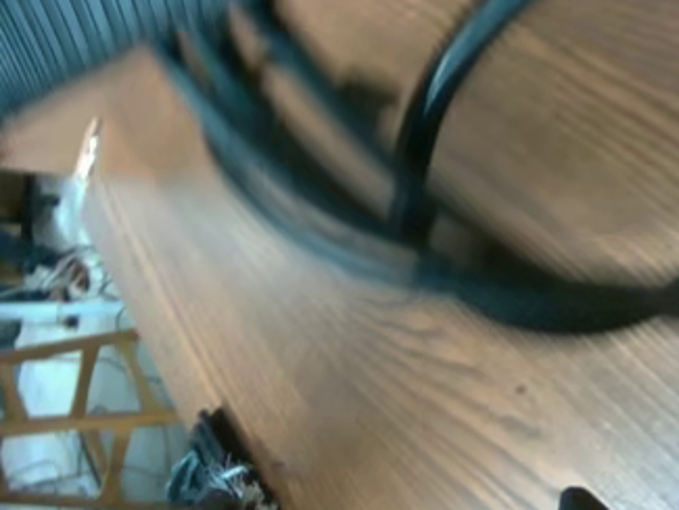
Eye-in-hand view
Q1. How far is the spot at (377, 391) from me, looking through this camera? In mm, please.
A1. 419 millimetres

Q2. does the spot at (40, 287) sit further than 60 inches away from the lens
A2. yes

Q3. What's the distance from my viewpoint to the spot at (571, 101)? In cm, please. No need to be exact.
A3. 32 centimetres

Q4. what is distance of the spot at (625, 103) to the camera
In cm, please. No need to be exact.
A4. 29 centimetres

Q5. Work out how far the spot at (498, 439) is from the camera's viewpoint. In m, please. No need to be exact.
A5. 0.34 metres

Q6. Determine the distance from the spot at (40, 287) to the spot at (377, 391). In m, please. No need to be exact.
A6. 2.98 metres

